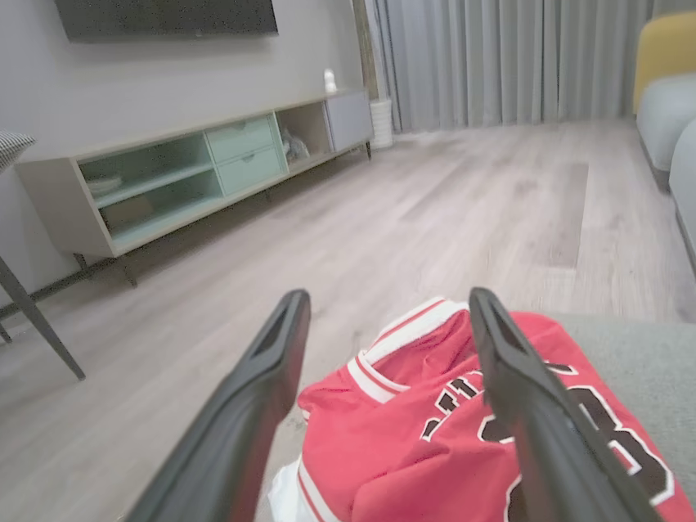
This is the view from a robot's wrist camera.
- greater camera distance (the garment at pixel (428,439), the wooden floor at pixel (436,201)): the wooden floor
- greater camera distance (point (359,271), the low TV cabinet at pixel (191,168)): the low TV cabinet at pixel (191,168)
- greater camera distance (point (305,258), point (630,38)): point (630,38)
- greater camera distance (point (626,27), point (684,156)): point (626,27)
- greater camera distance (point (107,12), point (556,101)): point (556,101)
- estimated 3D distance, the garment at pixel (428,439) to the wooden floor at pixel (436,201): 174 centimetres
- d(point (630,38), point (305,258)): 296 centimetres
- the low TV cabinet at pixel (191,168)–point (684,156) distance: 182 centimetres
